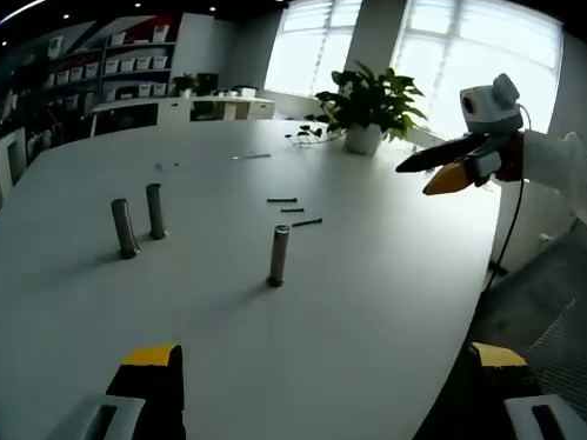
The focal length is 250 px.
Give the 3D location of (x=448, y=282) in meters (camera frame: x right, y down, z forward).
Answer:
(0.211, 0.083, 0.284)

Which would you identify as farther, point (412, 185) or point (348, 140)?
point (348, 140)

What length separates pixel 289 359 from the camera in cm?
17.2

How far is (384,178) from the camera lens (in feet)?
2.177

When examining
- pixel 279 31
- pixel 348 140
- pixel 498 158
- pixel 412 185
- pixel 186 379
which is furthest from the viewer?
pixel 279 31

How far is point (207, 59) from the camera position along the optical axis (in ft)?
14.412

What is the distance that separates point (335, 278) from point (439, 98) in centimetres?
257.1

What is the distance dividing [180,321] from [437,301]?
0.276m

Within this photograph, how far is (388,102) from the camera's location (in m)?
0.779

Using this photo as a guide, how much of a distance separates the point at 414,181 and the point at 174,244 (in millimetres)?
703

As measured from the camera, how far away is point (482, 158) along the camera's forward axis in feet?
0.619

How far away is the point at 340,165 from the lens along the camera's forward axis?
687mm

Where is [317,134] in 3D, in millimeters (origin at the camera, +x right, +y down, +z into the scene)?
(70, -272, 758)

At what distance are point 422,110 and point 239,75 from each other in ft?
12.530

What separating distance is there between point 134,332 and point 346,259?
9.71 inches

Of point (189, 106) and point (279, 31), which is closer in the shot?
point (189, 106)

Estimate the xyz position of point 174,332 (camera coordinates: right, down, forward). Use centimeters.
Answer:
(-10.0, 8.9, 17.3)

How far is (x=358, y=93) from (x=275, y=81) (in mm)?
3610

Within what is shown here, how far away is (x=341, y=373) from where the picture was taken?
16.4cm

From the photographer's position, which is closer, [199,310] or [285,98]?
[199,310]

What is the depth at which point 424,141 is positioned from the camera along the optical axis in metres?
2.181

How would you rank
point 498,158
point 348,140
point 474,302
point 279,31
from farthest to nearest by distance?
point 279,31, point 348,140, point 474,302, point 498,158

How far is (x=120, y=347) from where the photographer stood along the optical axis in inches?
5.70
